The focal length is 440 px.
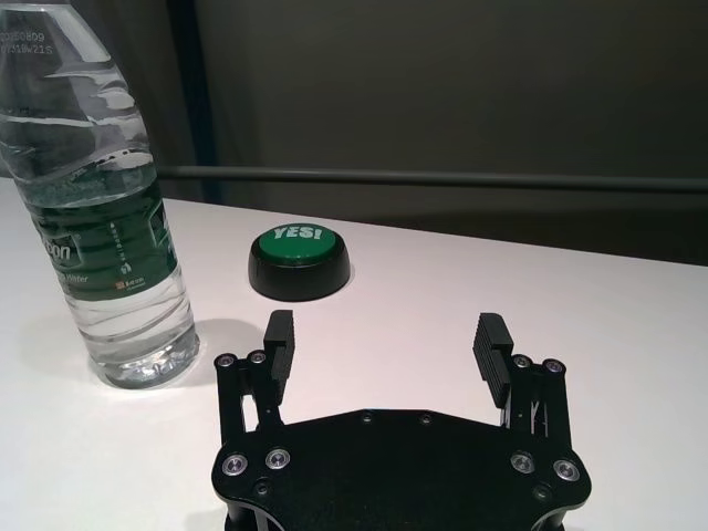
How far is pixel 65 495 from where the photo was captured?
8.23 inches

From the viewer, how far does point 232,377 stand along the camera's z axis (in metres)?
0.14

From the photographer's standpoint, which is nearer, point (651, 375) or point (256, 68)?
point (651, 375)

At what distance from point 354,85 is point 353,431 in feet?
2.65

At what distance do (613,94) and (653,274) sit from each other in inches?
20.04

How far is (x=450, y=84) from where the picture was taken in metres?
0.79

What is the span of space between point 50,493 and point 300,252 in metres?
0.21

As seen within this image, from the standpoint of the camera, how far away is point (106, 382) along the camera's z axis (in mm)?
273

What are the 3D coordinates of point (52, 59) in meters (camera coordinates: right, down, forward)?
(-0.125, -0.087, 0.178)

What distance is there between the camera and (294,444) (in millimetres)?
106

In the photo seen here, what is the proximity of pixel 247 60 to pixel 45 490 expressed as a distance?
80.7 centimetres

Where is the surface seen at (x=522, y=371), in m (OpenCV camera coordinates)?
(0.054, 0.033, 0.141)

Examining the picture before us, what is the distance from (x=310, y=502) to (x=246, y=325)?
0.24m

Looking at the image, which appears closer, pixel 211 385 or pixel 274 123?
pixel 211 385

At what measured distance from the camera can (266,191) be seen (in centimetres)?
97.2

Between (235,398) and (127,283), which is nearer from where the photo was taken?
(235,398)

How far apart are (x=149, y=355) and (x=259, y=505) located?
18.8 centimetres

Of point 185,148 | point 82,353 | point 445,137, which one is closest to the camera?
point 82,353

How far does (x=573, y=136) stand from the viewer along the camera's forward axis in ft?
2.60

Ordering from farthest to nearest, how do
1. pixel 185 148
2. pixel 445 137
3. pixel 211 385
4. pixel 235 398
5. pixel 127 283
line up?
pixel 185 148 > pixel 445 137 > pixel 211 385 > pixel 127 283 > pixel 235 398

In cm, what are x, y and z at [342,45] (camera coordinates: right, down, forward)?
(-2.6, -40.7, 78.6)

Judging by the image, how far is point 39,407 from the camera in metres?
0.26

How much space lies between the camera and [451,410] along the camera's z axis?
25.2 cm
